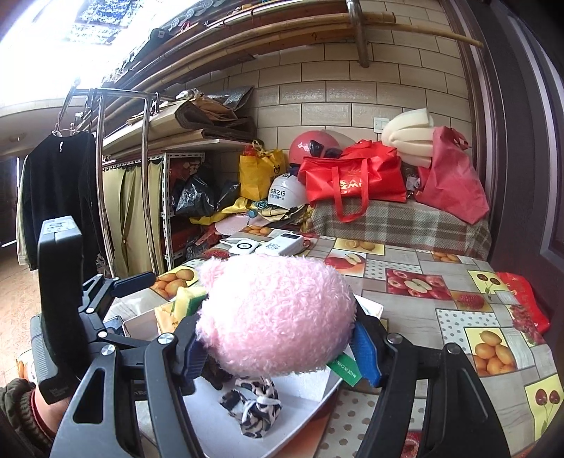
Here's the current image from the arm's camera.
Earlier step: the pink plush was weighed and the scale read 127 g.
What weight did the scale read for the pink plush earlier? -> 127 g
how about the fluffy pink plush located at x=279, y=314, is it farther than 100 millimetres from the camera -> No.
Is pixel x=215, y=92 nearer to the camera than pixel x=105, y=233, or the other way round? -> pixel x=105, y=233
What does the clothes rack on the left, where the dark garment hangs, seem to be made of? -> It seems to be made of shiny metal tubing.
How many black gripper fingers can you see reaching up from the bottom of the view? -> Two
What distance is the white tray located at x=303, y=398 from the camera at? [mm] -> 192
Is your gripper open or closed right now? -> Partly closed, around a fluffy pink object
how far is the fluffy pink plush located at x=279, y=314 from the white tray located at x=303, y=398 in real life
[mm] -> 185
